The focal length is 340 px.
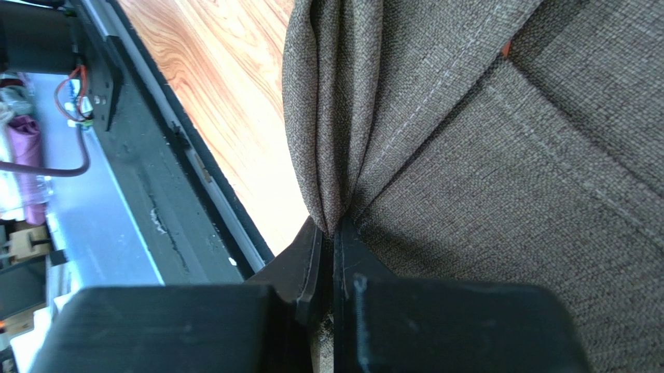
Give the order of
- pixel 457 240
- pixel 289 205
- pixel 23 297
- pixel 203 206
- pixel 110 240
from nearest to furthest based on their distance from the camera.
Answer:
1. pixel 457 240
2. pixel 289 205
3. pixel 203 206
4. pixel 110 240
5. pixel 23 297

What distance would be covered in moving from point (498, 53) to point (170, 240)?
0.274m

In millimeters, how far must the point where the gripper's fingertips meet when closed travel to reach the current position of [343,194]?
20

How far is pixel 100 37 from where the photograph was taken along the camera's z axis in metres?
0.324

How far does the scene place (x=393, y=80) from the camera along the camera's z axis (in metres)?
0.122

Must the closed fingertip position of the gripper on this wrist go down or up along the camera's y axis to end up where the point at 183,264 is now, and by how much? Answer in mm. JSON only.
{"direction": "down", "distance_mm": 48}

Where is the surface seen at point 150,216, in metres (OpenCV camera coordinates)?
(-0.162, 0.029, 0.305)

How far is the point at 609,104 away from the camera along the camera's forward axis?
0.285ft

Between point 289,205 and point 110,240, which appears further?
point 110,240

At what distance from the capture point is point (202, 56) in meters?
0.215

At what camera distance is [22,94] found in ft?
1.932

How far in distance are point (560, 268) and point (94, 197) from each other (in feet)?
1.647

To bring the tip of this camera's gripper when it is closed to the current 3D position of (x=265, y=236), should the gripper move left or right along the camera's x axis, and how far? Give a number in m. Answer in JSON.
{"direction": "left", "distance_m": 0.037}

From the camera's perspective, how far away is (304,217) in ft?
0.575

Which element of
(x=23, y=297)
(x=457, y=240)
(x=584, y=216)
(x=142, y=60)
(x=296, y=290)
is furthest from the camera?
(x=23, y=297)

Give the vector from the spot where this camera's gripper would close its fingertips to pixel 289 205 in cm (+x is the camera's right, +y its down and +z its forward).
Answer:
(-2.0, -0.6, 3.2)

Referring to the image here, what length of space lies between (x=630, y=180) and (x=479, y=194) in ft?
0.124

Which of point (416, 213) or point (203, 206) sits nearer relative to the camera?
point (416, 213)

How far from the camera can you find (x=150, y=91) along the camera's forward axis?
294 millimetres

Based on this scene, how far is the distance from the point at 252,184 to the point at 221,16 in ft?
0.328

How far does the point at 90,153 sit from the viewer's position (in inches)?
15.96

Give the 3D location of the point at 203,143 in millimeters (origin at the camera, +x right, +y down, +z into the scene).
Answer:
(-93, -32, 251)

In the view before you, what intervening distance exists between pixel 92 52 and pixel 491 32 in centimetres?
36.6

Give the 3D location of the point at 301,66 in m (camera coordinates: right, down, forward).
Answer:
(-0.010, -0.043, 0.121)

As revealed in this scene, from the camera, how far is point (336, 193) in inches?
5.17
